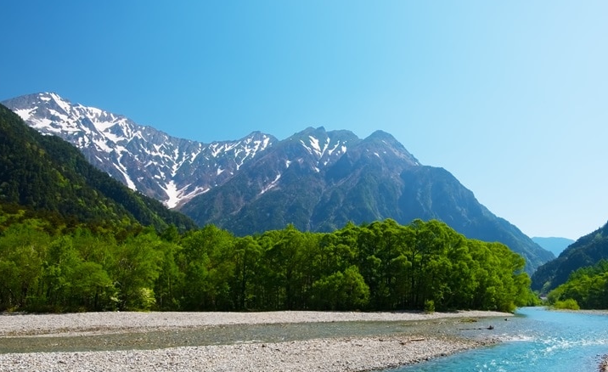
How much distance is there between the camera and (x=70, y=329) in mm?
47891

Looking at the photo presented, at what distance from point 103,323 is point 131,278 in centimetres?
2275

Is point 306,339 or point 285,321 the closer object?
point 306,339

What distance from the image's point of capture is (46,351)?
108ft

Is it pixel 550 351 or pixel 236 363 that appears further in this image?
pixel 550 351

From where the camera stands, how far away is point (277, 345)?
112 feet

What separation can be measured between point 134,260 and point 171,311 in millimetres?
9706

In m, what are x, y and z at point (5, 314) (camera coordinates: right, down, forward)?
(-36.19, 16.16, 62.98)

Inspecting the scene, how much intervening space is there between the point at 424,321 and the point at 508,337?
20568 mm

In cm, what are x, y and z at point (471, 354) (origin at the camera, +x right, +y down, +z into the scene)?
(1183, 1182, 3124)

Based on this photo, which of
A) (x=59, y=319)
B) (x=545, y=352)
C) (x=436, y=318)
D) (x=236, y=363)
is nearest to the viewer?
(x=236, y=363)

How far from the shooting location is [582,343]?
37837mm

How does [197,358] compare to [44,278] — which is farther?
[44,278]

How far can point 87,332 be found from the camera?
4628cm

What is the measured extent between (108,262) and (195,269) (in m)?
13.2

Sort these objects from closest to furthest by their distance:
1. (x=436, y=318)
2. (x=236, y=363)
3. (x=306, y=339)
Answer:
(x=236, y=363) < (x=306, y=339) < (x=436, y=318)

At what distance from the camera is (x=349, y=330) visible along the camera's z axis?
157 ft

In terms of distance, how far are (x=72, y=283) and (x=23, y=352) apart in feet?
129

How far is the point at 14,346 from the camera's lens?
35791 mm

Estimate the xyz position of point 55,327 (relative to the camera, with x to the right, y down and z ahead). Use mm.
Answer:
(-23567, 13874, 48648)

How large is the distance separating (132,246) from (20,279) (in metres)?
15.7

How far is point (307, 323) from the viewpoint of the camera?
58308 millimetres

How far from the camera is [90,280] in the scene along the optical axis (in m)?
69.0
